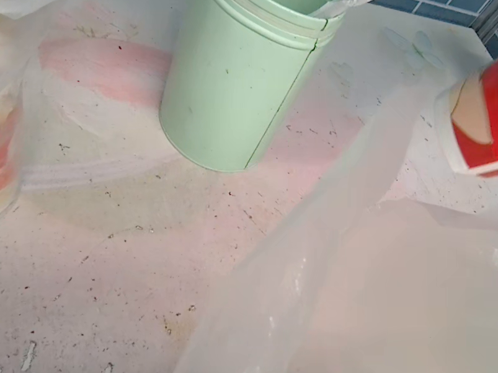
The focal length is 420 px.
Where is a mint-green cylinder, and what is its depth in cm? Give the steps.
Position in the image: (252, 41)
Edge pixels: (181, 27), (315, 60)
Size in the image = √((315 - 181)² + (60 - 27)²) = 138 px
Actual size ≈ 9.9 cm
Depth = focal length · actual size / size in the image = 420 · 9.9 / 138 = 30.1 cm
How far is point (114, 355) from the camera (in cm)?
26.7
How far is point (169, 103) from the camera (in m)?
0.35
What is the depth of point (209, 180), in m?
0.36
